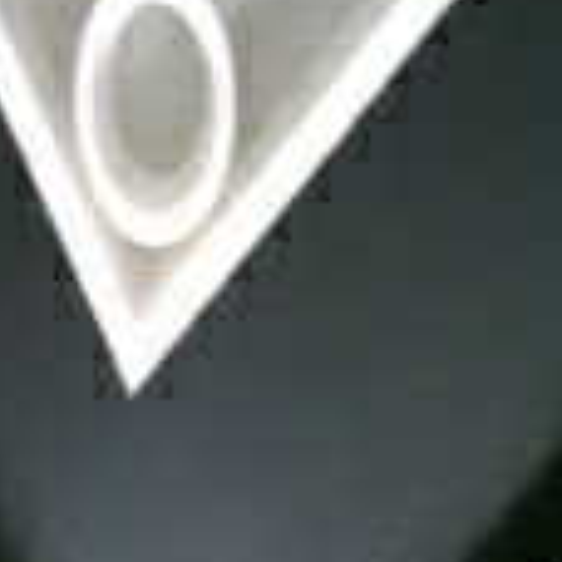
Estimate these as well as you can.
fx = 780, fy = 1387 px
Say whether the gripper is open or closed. Can't tell; no jaws are clearly visible.
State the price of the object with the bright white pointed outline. The photo doesn't show what it cost, so I can't tell its price.
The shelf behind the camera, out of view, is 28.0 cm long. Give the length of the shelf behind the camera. 28.0 cm
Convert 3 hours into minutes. Three hours is 180 minutes.
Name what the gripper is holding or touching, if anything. Can't tell from this view.
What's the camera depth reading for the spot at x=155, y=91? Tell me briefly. It's roughly 18.1 cm from the lens.
